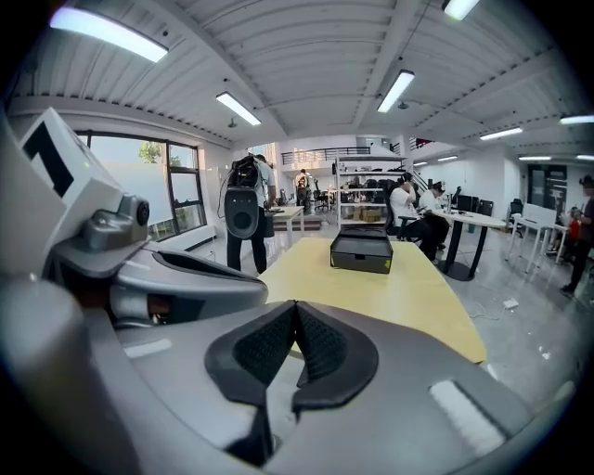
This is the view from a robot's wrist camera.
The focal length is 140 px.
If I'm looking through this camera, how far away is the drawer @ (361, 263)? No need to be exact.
1.3 metres
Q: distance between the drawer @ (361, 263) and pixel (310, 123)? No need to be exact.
11.4 metres
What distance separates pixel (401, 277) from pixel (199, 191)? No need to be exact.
12.0 metres
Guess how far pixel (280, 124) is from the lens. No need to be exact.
8.4 metres
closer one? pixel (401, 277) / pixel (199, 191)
pixel (401, 277)
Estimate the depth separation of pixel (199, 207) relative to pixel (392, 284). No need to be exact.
8.1 metres
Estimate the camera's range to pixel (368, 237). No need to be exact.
1.7 metres
